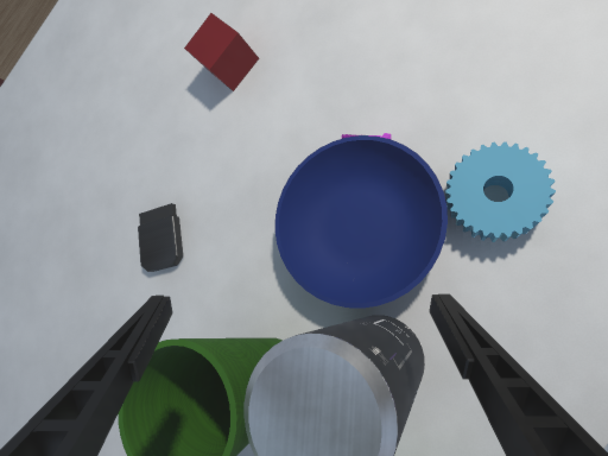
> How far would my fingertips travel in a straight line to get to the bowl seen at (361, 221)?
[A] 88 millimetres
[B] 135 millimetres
B
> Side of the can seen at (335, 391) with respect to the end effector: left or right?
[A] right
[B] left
A
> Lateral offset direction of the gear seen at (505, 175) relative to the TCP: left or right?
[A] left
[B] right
B
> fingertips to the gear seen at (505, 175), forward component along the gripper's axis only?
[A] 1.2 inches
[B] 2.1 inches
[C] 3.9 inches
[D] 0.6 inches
C
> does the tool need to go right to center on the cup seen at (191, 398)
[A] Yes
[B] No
B
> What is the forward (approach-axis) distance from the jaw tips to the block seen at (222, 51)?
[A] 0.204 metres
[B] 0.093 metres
A
